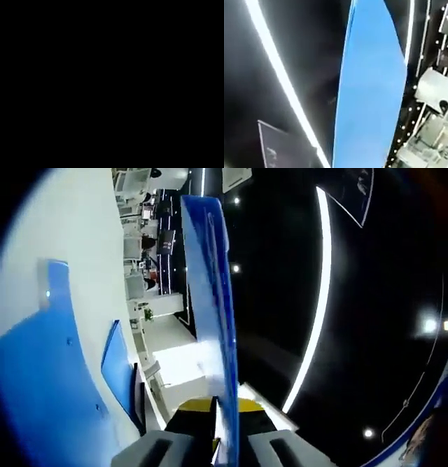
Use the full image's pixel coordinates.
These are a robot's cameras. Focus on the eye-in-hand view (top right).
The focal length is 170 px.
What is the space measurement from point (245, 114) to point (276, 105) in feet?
1.595

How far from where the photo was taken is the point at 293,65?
246.5 centimetres

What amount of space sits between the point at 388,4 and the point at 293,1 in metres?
2.071

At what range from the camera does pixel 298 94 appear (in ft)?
8.627

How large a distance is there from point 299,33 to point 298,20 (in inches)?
7.56

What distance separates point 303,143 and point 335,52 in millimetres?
2284

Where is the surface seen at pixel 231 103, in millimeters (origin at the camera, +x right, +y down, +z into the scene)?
(-1332, 180, 1916)

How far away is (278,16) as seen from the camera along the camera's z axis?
200.8 centimetres

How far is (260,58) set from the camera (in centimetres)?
200.4

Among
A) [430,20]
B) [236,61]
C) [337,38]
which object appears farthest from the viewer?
[430,20]

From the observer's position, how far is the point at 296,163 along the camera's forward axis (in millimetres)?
820

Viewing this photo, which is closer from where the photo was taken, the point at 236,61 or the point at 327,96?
the point at 236,61

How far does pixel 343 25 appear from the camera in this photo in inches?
109.45

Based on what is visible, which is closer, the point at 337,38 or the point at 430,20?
the point at 337,38

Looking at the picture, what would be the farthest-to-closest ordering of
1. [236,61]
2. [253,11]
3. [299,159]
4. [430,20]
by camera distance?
[430,20] → [236,61] → [253,11] → [299,159]

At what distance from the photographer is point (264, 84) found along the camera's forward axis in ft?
7.110

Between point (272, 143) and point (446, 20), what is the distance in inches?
126.63

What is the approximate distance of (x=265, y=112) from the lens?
2.315 m

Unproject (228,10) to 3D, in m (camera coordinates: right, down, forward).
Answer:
(-1.138, -0.872, 1.505)

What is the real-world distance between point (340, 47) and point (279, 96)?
129.0cm

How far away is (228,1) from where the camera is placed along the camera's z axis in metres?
1.459

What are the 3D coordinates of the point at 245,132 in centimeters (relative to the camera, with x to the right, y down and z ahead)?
(-131.1, 64.1, 217.1)

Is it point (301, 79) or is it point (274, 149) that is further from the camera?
point (301, 79)
